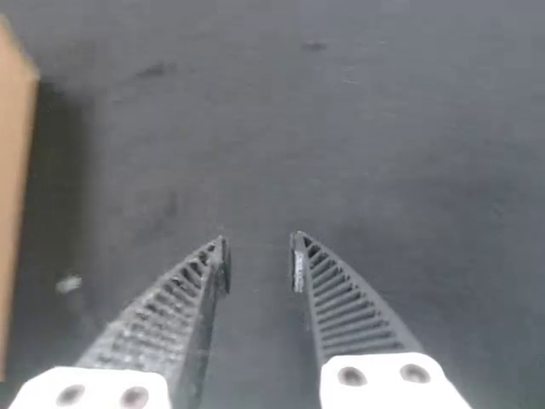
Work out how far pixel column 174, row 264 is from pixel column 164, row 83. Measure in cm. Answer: 9.6 centimeters.
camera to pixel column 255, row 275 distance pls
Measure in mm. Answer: 165 millimeters.
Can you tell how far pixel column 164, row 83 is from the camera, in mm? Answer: 202 millimeters.
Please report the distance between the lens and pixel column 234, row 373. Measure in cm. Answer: 15.1 centimeters.
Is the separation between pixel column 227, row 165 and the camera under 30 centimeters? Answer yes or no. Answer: Yes.
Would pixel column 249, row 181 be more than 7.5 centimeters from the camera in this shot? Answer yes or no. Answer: Yes.
